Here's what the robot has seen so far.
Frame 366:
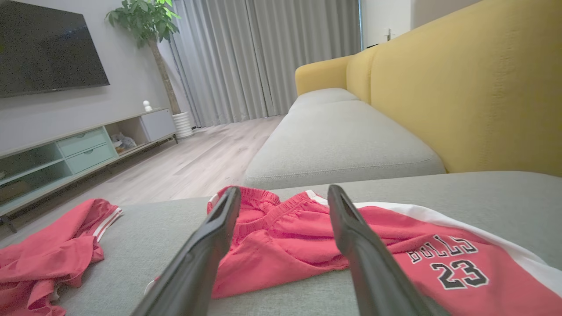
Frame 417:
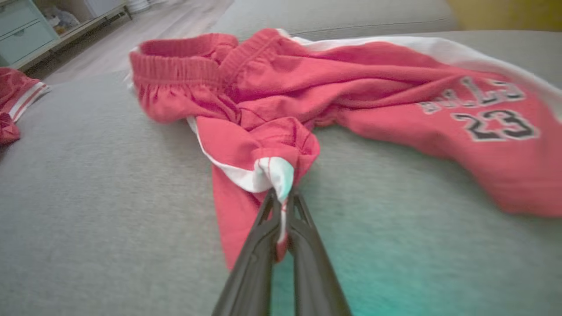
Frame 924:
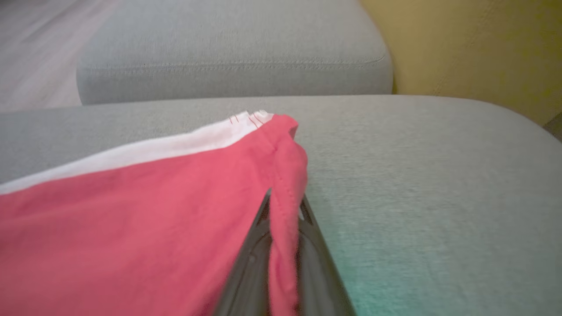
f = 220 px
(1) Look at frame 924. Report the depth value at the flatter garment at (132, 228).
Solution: 0.13 meters
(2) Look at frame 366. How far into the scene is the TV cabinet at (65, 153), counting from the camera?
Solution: 1.66 meters
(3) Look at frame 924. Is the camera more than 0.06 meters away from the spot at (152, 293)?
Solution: yes
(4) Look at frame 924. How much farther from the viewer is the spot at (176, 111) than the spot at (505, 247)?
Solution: 0.08 meters
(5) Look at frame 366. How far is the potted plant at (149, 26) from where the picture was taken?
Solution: 2.72 meters
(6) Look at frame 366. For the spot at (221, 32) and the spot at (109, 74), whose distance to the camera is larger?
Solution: the spot at (221, 32)
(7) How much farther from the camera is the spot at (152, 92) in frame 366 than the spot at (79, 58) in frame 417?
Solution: 1.29 meters
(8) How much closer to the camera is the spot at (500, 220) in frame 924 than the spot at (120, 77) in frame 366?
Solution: 2.39 meters
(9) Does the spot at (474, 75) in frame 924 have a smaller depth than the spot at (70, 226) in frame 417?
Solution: no
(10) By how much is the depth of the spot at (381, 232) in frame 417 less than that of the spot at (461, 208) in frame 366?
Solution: 0.16 meters
